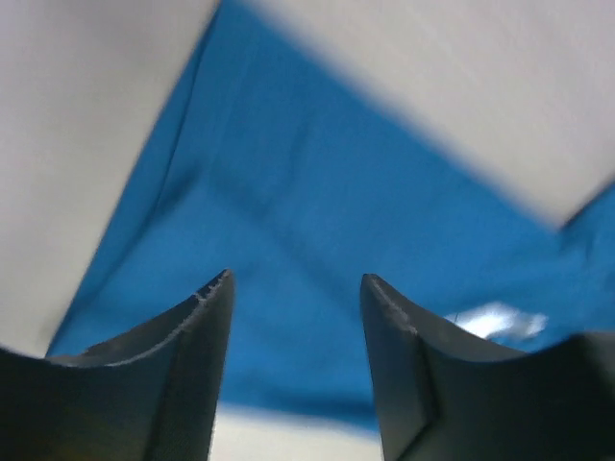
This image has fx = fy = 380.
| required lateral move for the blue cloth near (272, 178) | Left |
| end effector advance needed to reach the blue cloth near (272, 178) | 11 cm |
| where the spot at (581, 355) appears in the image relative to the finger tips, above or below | Below |
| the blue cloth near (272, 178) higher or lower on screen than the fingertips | Higher |
